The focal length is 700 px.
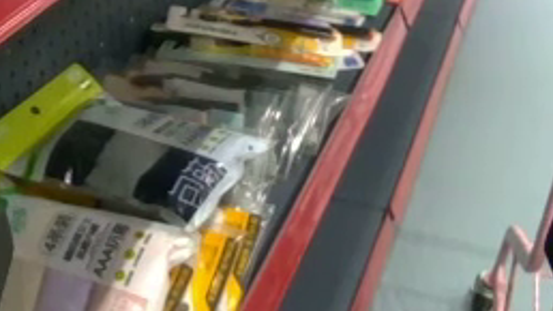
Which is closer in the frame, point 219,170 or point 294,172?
point 219,170

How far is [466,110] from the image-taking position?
1.797m

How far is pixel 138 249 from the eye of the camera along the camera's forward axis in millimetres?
550

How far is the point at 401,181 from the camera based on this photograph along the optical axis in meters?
1.366

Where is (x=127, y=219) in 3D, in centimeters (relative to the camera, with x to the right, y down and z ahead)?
(-12.1, 5.3, 57.4)

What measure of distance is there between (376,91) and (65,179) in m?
0.473

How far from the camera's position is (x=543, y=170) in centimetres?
164.1

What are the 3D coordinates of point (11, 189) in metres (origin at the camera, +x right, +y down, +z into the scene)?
(-0.236, 0.031, 0.620)

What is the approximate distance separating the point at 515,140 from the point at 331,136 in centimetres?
102.9

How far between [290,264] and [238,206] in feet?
0.320

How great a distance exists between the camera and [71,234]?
0.566 m

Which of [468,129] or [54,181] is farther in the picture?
[468,129]

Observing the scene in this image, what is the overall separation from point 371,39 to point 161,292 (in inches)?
22.83

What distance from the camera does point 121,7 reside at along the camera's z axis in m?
0.907

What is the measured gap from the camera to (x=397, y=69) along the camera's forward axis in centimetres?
165.0

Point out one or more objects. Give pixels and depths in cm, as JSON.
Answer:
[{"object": "packets", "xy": [116, 258], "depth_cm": 54.7}]

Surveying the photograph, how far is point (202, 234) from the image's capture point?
1.938ft

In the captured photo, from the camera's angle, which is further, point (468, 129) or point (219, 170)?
point (468, 129)
